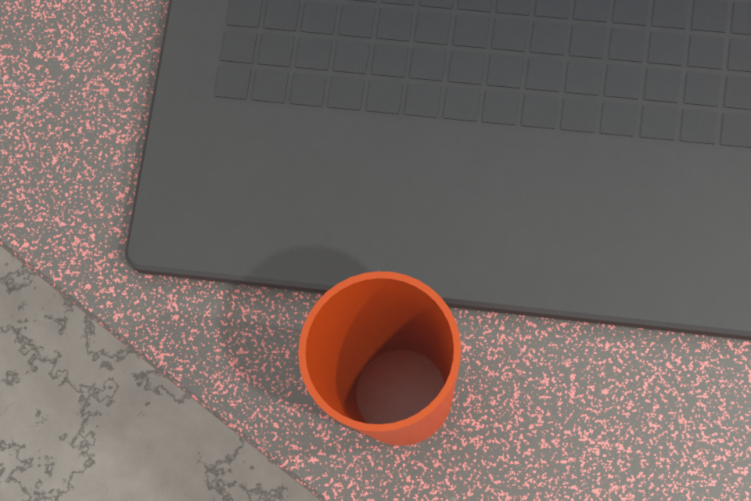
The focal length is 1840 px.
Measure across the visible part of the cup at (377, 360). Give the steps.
Real size ≈ 6.9 cm
Edges: (360, 431), (399, 274)
Apparent size = √((399 − 360)² + (431 − 274)²) = 162 px
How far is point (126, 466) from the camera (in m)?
1.610
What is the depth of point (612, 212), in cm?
87.2
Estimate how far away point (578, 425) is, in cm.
85.9
